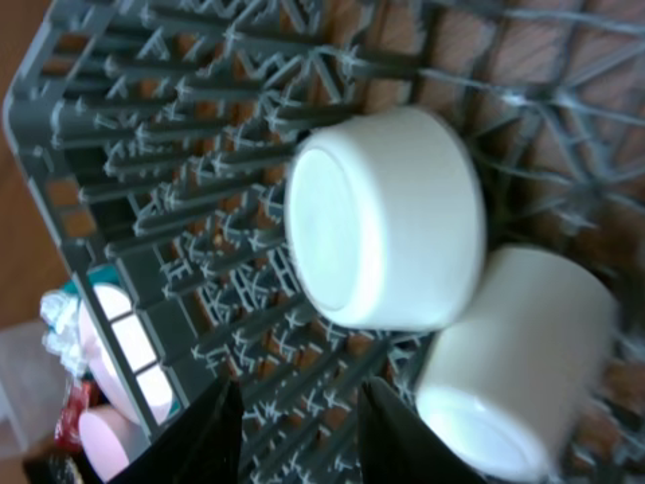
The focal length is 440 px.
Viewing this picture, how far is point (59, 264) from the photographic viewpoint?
59.3cm

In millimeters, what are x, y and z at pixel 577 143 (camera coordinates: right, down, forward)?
(130, -51, 229)

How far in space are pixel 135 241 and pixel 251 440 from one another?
221mm

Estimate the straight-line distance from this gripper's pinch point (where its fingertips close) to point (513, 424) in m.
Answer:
0.116

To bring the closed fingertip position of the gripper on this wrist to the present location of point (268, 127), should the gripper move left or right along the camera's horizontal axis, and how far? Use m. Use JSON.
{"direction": "left", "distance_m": 0.036}

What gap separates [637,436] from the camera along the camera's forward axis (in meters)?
0.242

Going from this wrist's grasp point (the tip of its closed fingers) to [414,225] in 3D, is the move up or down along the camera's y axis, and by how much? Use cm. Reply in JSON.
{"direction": "up", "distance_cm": 4.1}

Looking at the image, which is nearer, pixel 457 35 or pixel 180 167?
pixel 457 35

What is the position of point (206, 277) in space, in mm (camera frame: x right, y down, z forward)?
(-111, 34, 409)

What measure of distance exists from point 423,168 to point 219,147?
220mm

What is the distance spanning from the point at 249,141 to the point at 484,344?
8.89 inches

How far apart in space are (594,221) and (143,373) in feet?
1.204

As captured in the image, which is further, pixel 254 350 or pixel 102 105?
pixel 254 350

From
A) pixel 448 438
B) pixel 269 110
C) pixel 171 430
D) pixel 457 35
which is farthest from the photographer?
pixel 269 110

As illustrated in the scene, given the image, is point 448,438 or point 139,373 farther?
point 139,373

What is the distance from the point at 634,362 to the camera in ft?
0.790

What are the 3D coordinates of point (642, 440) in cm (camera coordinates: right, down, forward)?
(17.0, 10.5, 24.1)

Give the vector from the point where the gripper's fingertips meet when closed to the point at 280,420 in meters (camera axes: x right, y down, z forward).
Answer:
(-0.035, 0.135, 0.318)

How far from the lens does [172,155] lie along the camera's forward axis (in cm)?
38.1

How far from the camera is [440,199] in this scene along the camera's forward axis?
18.6 cm

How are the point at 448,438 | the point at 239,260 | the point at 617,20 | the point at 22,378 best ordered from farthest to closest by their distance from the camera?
the point at 22,378, the point at 239,260, the point at 617,20, the point at 448,438

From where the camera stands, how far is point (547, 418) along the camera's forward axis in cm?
17.6

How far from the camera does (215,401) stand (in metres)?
0.078

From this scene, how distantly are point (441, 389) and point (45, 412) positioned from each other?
66.2cm

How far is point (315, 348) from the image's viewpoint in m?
0.362

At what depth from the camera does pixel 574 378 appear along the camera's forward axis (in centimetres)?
18.7

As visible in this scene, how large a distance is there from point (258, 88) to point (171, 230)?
175 millimetres
